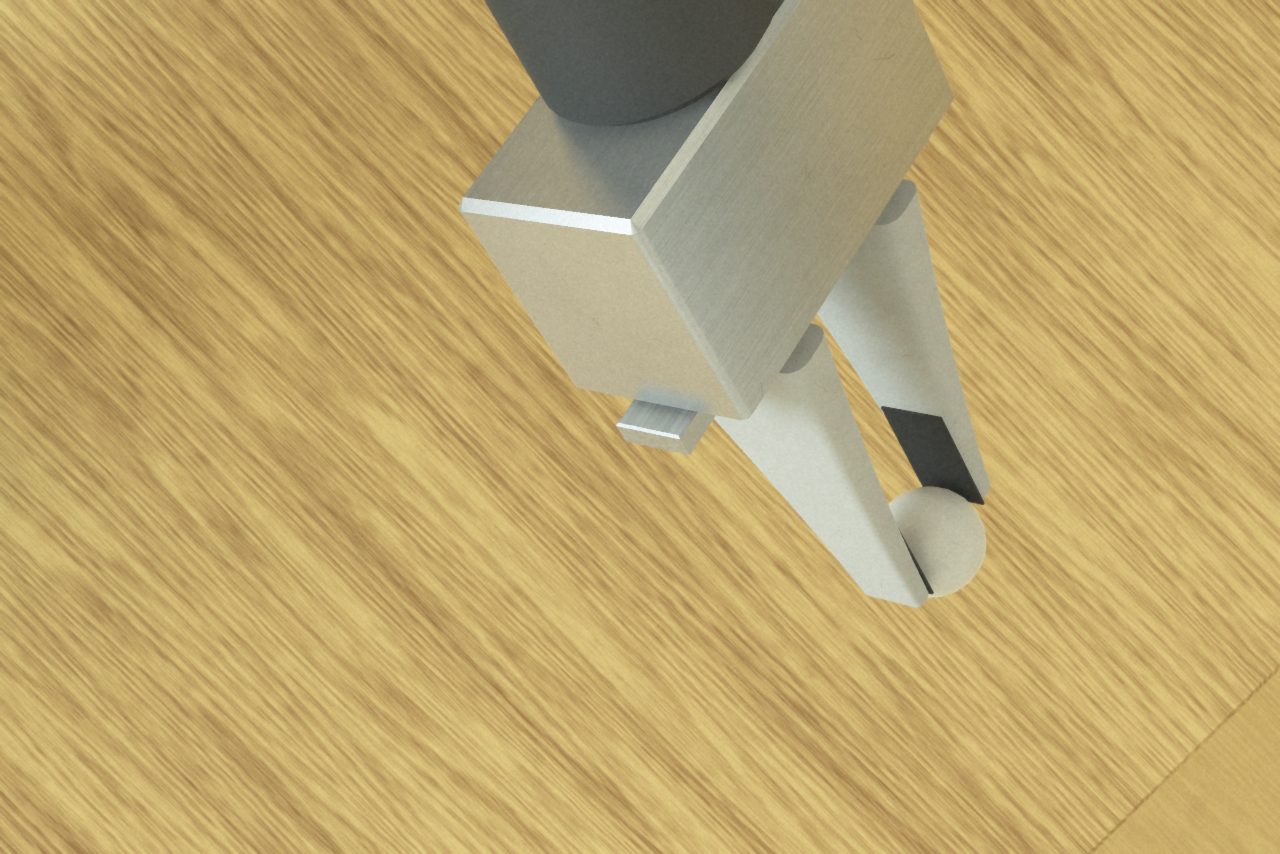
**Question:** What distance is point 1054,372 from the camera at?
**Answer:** 861 mm

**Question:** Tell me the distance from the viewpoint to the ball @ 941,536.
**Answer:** 521 mm

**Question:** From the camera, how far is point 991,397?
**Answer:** 861 mm

